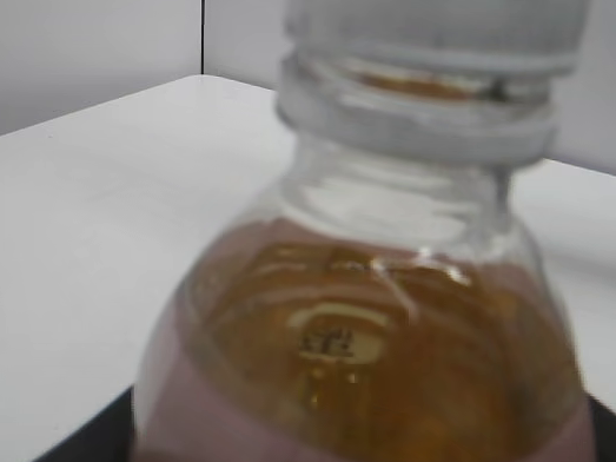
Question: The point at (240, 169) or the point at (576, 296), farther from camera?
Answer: The point at (240, 169) is farther.

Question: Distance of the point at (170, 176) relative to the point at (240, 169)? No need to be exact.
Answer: About 6 cm.

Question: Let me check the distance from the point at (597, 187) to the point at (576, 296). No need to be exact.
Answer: Estimated: 20 cm.

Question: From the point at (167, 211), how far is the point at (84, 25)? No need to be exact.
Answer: Roughly 25 cm in a straight line.

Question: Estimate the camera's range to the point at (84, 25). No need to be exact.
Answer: 52 cm.

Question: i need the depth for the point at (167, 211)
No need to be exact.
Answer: 37 cm or so.

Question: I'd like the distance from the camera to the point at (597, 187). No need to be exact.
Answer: Approximately 48 cm.

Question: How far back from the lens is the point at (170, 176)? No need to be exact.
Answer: Depth: 41 cm.

